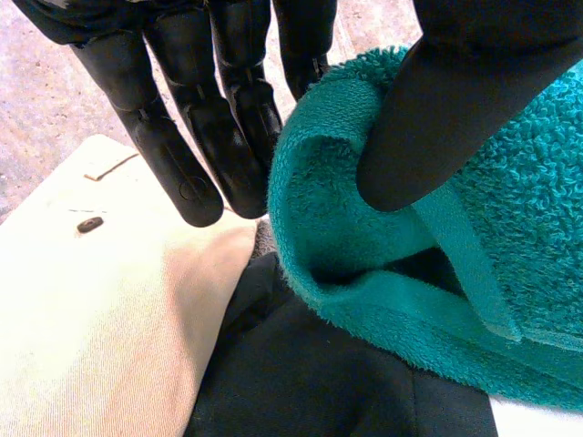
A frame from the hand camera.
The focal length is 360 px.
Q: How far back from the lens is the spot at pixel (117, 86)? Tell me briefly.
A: Along the camera's viewing axis, the spot at pixel (117, 86) is 10.6 cm out.
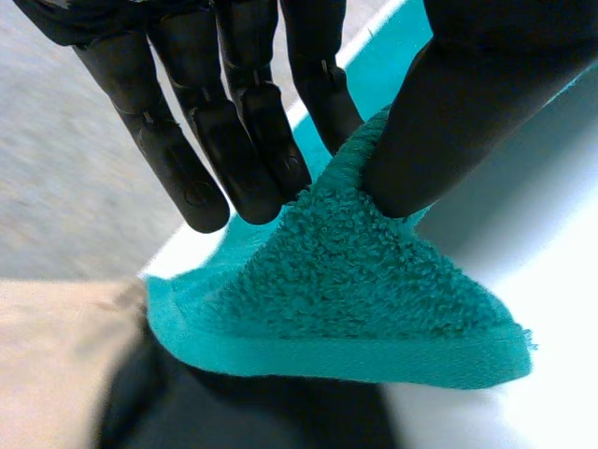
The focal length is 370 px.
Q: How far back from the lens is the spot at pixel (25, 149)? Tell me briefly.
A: Along the camera's viewing axis, the spot at pixel (25, 149) is 44.5 cm out.
